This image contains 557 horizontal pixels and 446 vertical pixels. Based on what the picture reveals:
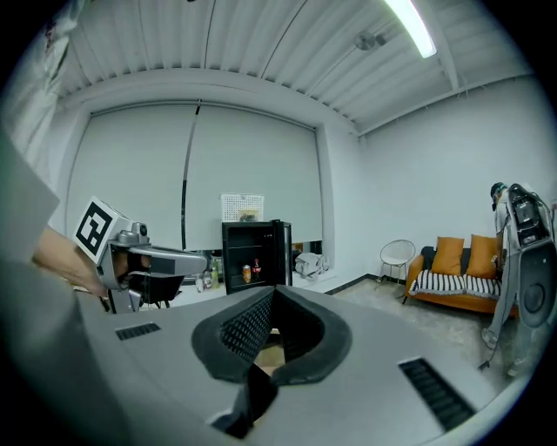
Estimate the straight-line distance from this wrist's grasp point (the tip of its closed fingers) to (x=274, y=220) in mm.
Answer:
818

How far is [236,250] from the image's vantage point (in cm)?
89.5

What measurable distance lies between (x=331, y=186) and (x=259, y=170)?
1000 millimetres

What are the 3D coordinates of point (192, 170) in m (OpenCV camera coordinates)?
(-0.888, -0.507, 1.213)

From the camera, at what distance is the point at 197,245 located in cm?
119.1

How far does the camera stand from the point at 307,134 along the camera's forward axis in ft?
6.207

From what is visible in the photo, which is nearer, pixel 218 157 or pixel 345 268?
pixel 218 157

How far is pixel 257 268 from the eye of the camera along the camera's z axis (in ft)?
3.155

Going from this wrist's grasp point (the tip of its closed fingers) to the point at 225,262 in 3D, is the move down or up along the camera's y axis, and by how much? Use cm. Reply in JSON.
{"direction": "down", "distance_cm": 22.5}

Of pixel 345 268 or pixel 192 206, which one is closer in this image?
pixel 192 206

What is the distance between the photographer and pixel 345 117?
6.273ft

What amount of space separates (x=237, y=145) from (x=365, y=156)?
2323 mm

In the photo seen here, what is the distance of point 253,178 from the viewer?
4.864 feet

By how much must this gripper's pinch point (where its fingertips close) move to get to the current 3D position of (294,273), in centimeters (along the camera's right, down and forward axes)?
(24.4, 67.1, 153.9)

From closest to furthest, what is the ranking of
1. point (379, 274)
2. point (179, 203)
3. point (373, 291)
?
point (179, 203), point (373, 291), point (379, 274)

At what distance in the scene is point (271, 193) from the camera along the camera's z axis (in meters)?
1.561

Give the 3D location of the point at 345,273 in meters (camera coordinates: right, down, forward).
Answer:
(1.027, 0.825, 1.757)

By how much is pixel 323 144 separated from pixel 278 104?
883mm

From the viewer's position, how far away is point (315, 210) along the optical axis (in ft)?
5.990

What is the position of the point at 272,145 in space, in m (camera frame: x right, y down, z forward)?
(-0.049, -0.956, 1.614)

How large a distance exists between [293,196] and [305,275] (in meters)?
0.994

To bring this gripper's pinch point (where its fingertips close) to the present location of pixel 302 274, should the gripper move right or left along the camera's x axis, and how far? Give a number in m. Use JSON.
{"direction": "right", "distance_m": 0.324}

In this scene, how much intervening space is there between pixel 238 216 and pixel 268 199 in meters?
0.674

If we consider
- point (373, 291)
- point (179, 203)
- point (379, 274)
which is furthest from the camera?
point (379, 274)

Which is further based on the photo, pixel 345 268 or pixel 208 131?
pixel 345 268

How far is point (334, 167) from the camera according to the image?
1.778 metres

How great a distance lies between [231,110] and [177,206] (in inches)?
55.32
